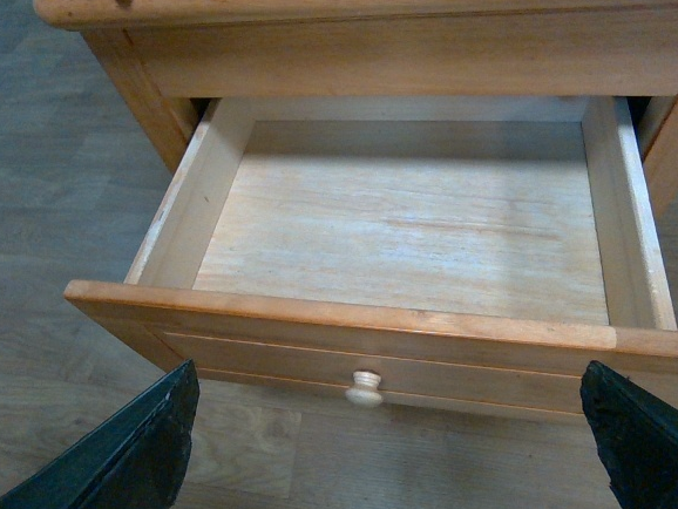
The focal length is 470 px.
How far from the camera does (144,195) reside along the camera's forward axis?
2.960ft

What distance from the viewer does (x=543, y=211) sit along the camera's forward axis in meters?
0.381

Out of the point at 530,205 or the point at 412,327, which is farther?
the point at 530,205

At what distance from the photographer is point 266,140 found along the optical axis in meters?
0.470

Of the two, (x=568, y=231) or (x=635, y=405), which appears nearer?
(x=635, y=405)

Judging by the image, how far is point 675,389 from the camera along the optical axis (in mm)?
233

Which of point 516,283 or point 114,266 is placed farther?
point 114,266

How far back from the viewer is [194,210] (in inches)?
14.98

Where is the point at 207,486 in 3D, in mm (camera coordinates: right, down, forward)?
(-166, 291, 576)

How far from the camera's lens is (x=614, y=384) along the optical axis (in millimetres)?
87

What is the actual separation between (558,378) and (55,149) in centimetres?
110.0

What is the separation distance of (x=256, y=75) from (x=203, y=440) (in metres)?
0.472

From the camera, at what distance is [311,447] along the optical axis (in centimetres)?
58.5

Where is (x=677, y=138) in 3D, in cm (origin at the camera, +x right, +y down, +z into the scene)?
(24.3, -8.3, 33.3)

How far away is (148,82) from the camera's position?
0.371m

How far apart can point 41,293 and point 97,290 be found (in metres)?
0.645

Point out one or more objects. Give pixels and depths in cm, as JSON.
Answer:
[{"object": "drawer", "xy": [377, 321], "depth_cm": 23.5}]

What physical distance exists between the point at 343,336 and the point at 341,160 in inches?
9.26
